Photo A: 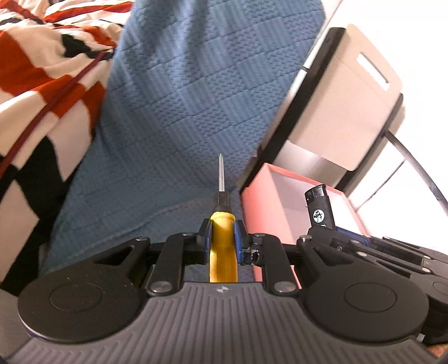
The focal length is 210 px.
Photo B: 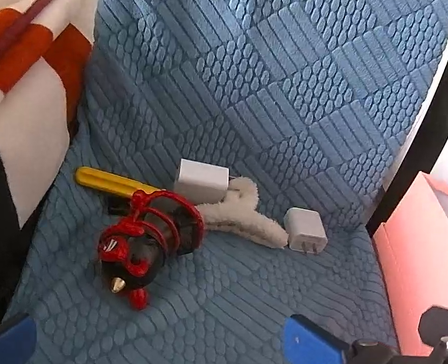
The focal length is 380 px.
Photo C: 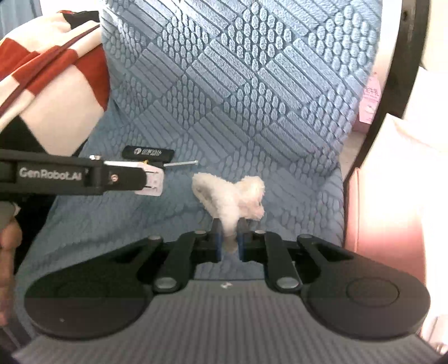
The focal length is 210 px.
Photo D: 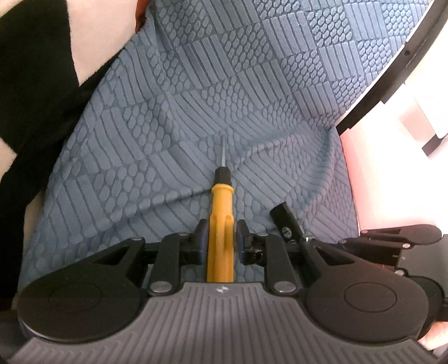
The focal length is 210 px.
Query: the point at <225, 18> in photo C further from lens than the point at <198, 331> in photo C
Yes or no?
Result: yes
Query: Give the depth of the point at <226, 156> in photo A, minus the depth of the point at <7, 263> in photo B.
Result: 8.4 in
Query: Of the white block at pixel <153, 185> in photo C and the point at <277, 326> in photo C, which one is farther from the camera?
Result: the white block at pixel <153, 185> in photo C
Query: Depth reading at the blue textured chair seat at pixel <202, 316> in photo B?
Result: around 12.4 in
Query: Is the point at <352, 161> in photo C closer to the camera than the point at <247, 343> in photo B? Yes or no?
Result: yes
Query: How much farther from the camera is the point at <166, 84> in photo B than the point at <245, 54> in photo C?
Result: 6.7 in
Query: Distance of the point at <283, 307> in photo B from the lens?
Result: around 13.8 in
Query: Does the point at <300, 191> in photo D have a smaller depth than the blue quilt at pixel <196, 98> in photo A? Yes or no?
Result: yes
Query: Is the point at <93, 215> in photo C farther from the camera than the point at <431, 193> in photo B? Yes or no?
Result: no
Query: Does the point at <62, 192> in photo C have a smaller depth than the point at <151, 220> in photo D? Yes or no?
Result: yes
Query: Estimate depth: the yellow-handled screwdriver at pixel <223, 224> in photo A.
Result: around 5.8 in
